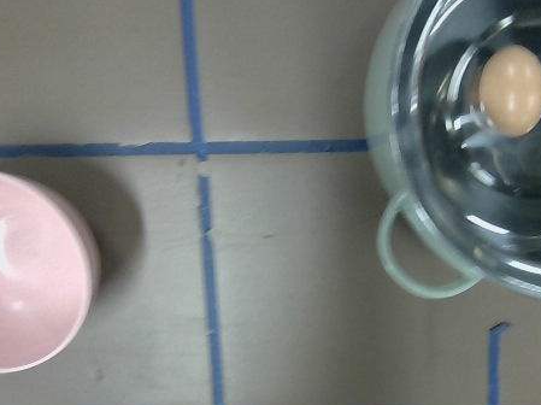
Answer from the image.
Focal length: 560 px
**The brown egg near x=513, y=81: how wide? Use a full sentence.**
Side to side, the width of the brown egg near x=513, y=81 is about 4.9cm.

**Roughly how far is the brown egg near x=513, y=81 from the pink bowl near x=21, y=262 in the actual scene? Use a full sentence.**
distance from the brown egg near x=513, y=81 to the pink bowl near x=21, y=262 is roughly 40.1cm

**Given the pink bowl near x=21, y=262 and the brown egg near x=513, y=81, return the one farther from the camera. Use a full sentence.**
Of the pink bowl near x=21, y=262 and the brown egg near x=513, y=81, the more remote from the camera is the pink bowl.

